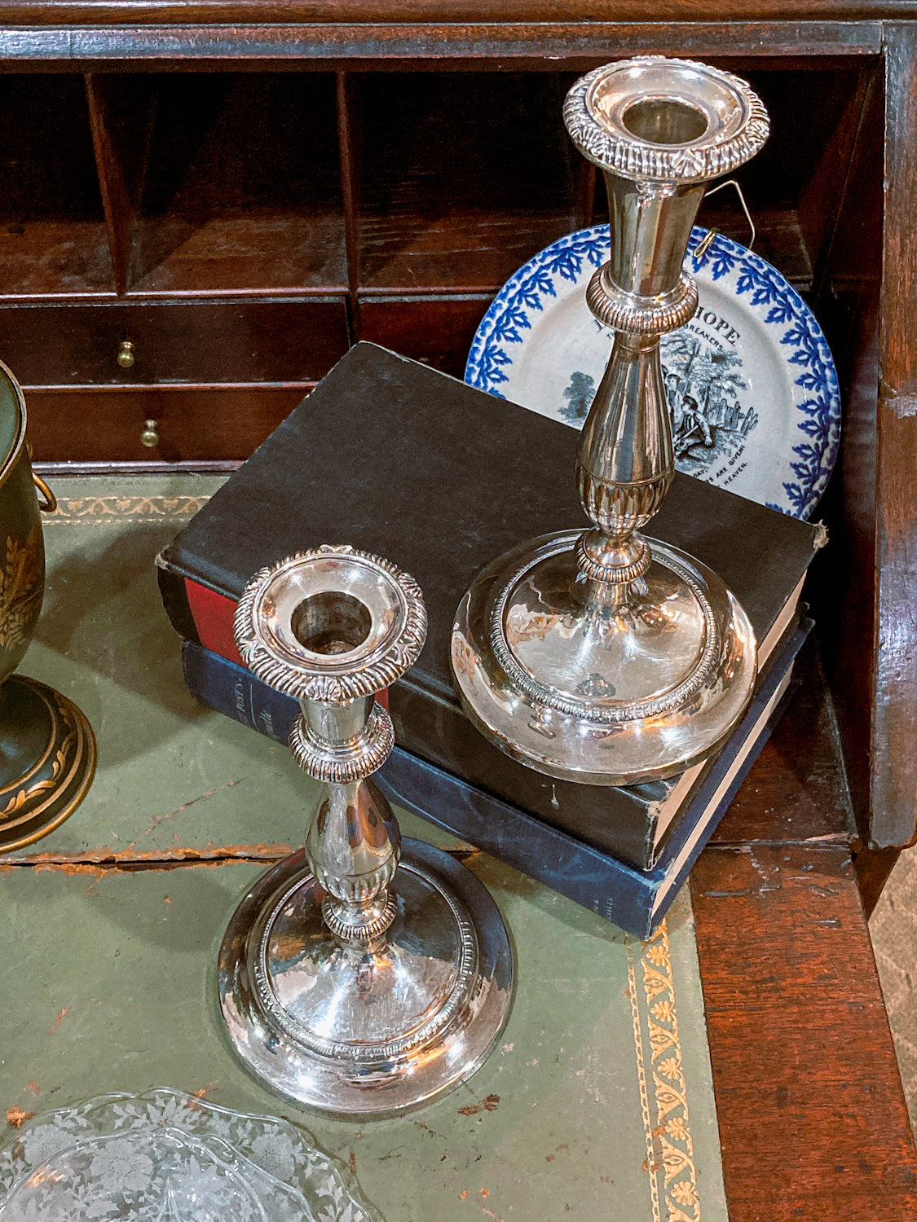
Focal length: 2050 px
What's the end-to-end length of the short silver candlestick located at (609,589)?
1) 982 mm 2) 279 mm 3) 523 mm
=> 2) 279 mm
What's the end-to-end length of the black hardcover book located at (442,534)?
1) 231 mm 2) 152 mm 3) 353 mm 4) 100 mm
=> 1) 231 mm
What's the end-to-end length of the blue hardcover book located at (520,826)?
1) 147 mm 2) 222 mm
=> 2) 222 mm
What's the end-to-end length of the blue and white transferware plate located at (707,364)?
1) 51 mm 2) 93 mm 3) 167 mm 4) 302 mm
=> 3) 167 mm
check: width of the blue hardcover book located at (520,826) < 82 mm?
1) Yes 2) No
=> 2) No
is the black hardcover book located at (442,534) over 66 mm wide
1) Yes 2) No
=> 1) Yes
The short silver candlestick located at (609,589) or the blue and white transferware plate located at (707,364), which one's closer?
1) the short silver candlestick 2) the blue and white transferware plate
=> 1) the short silver candlestick
